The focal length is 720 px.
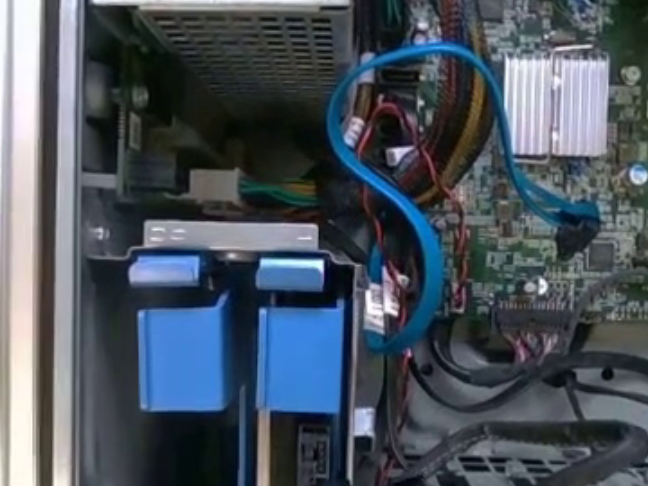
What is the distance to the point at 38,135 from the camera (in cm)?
33.7

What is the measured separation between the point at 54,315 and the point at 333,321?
0.220ft

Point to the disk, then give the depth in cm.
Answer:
(301,357), 17.7 cm

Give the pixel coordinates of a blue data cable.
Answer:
[391, 193]

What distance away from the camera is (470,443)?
0.310m

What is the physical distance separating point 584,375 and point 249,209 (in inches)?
6.91

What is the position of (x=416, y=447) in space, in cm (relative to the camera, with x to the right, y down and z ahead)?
(4.2, 9.3, 31.9)

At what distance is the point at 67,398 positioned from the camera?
167 millimetres

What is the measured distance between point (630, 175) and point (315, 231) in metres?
0.185

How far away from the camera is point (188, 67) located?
21.9 centimetres

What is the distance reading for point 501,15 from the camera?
312 mm

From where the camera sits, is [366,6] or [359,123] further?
[366,6]

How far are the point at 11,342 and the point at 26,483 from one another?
0.221 ft

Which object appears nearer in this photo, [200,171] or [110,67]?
[110,67]

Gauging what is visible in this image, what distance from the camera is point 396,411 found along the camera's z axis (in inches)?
9.70

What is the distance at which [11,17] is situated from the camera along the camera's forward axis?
13.37 inches

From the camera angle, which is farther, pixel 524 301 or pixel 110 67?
pixel 524 301

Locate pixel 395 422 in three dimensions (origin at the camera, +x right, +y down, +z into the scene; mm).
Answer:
(24, 61, 241)

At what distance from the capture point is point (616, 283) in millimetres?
311
